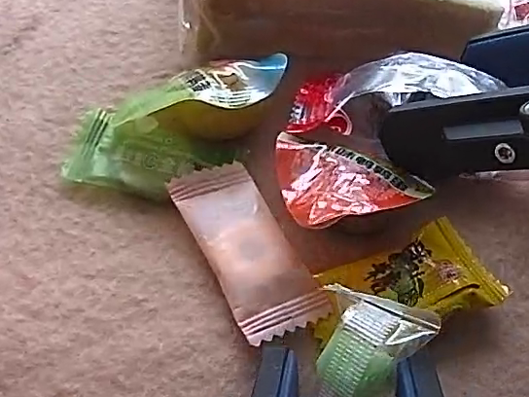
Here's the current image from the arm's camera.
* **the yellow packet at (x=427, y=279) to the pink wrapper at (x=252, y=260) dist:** 4 centimetres
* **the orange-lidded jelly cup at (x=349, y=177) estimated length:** 3 centimetres
